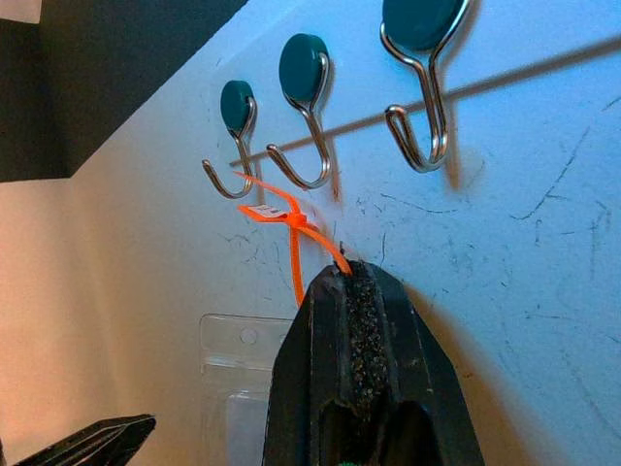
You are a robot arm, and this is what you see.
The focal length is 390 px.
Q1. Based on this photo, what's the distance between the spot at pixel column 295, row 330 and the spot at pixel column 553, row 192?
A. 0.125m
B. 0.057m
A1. B

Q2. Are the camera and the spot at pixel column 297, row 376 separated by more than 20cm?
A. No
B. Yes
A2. A

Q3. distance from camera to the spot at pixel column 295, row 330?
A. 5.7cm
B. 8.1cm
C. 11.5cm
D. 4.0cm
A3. B

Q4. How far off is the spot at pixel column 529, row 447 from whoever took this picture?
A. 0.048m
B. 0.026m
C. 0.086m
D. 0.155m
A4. C

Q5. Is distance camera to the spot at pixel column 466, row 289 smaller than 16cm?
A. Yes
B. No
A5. A

